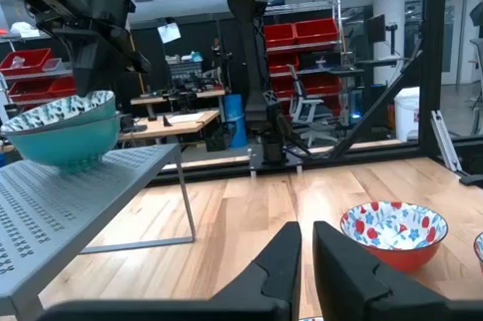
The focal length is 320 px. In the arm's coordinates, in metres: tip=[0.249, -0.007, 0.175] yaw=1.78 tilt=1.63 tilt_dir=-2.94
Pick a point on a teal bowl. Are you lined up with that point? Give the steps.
Teal bowl: at (71, 148)
Where the gripper would land if lowered straight down: below the image
Gap right in the image ≈ -0.230 m
Gap up in the image ≈ 0.236 m
Image right, in the arm's axes = (cos(yaw), sin(yaw)) = (cos(1.78), sin(1.78)) = (-0.208, 0.978)
Image up, in the arm's axes = (-sin(yaw), cos(yaw)) = (-0.978, -0.208)
Move = gap right × image right + gap up × image up = -0.230 × (-0.208, 0.978) + 0.236 × (-0.978, -0.208) = (-0.183, -0.274) m
Goal = tip + move = (0.249, -0.007) + (-0.183, -0.274) = (0.066, -0.281) m
Length of the move = √((-0.183)² + (-0.274)²) = 0.329 m
Lined up (within 0.02 m)? 0.329 ≥ 0.02, so no
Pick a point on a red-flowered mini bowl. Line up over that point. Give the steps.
Red-flowered mini bowl: at (399, 229)
Where the gripper would land if lowered straight down: below the image
Gap right in the image ≈ 0.136 m
Gap up in the image ≈ 0.289 m
Image right, in the arm's axes = (cos(yaw), sin(yaw)) = (cos(1.78), sin(1.78)) = (-0.208, 0.978)
Image up, in the arm's axes = (-sin(yaw), cos(yaw)) = (-0.978, -0.208)
Move = gap right × image right + gap up × image up = 0.136 × (-0.208, 0.978) + 0.289 × (-0.978, -0.208) = (-0.311, 0.073) m
Goal = tip + move = (0.249, -0.007) + (-0.311, 0.073) = (-0.062, 0.066) m
Length of the move = √((-0.311)² + 0.073²) = 0.319 m
Lined up before the move (within 0.02 m)? 0.319 ≥ 0.02, so no
